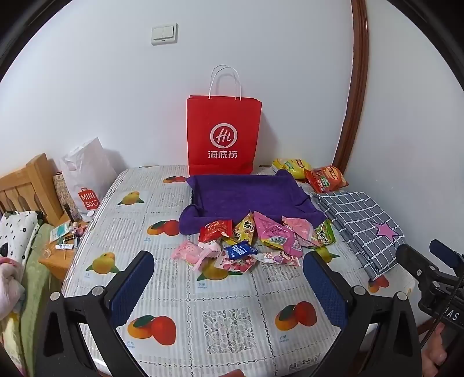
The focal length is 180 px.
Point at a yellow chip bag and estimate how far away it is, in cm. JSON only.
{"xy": [290, 167], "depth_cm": 62.8}
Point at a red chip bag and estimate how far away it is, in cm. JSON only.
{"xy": [326, 178], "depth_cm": 58.6}
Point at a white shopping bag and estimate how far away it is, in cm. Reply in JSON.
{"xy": [87, 174], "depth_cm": 47.2}
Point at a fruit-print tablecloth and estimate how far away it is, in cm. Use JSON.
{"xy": [226, 302], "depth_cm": 27.1}
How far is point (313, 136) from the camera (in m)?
0.691
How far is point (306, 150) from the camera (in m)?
0.730
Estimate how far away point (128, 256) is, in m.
0.327
